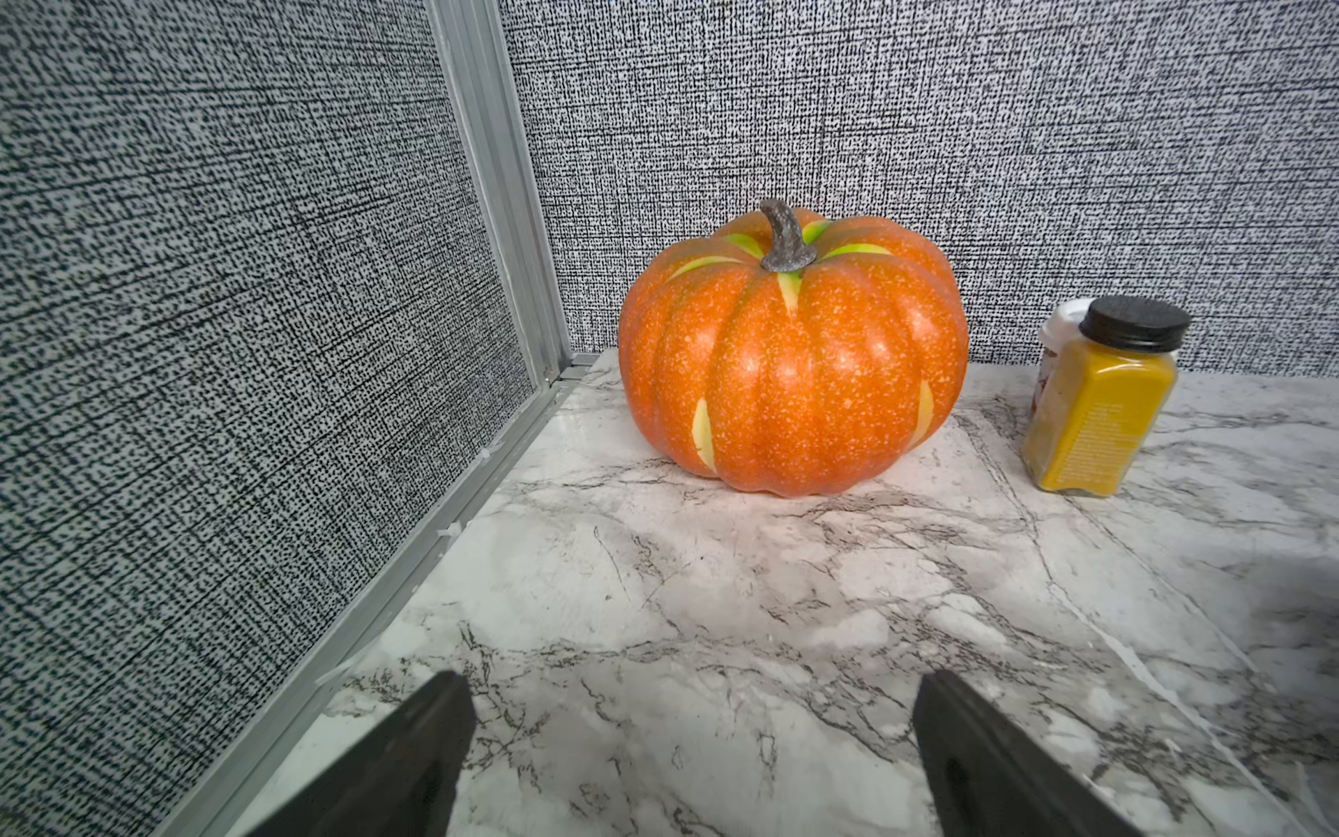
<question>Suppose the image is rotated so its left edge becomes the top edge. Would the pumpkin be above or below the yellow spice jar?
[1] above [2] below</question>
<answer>1</answer>
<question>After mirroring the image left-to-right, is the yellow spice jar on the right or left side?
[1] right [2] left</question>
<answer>2</answer>
